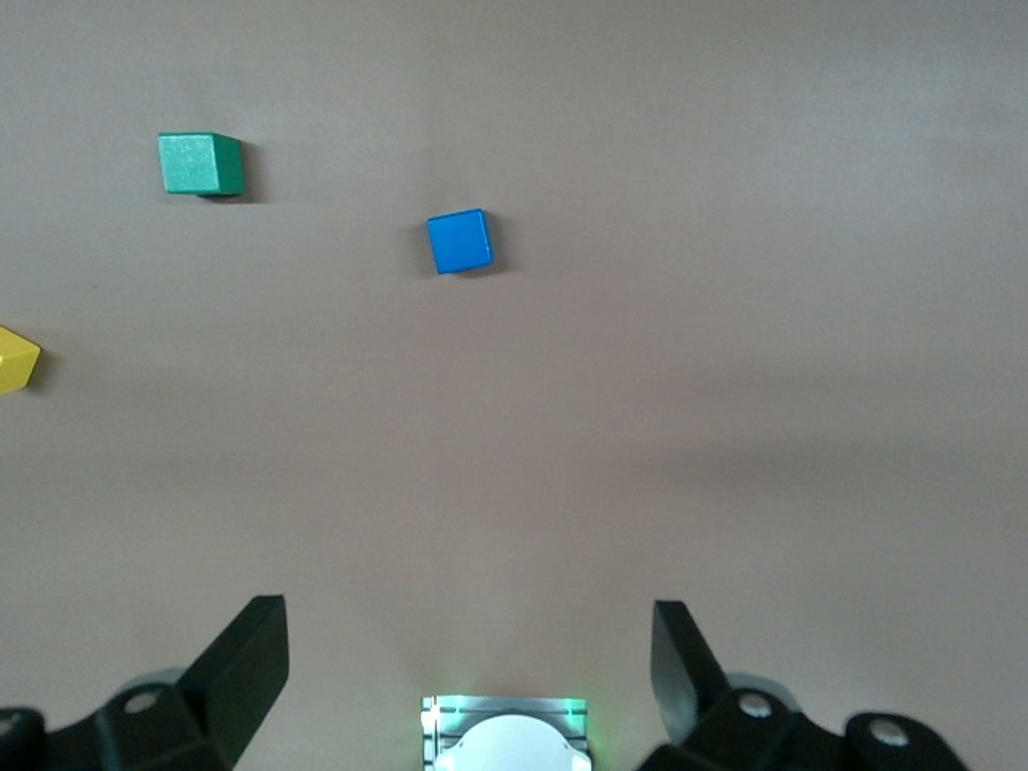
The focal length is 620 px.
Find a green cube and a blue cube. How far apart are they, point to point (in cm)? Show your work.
Green cube: at (201, 166), depth ≈ 52.8 cm
Blue cube: at (461, 241), depth ≈ 54.9 cm
Offset in the image plane ≈ 23.0 cm
Depth offset = 54.9 - 52.8 = 2.1 cm
Straight-line distance = √(offset in the image plane² + depth offset²) = √(23.0² + 2.1²) = 23.1 cm
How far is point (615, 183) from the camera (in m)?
0.577
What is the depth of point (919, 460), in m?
0.644
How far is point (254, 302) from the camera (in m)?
0.607
